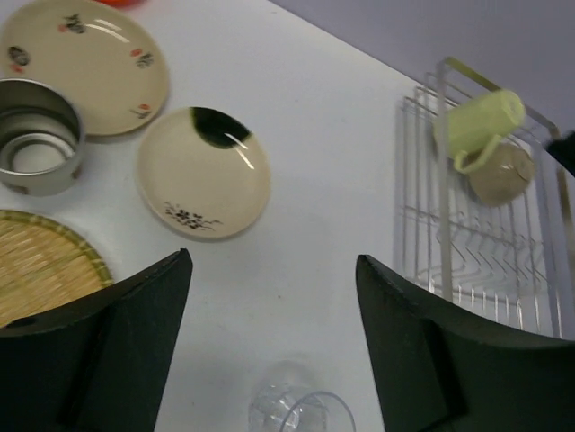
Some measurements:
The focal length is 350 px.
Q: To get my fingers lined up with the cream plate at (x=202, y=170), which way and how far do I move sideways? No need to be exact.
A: About 9 cm left.
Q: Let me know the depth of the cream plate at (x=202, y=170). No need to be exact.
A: The cream plate at (x=202, y=170) sits about 40 cm away.
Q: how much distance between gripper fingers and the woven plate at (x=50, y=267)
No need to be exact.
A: Close to 26 cm.
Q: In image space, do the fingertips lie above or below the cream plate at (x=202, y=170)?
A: In the photo, the fingertips are below the cream plate at (x=202, y=170).
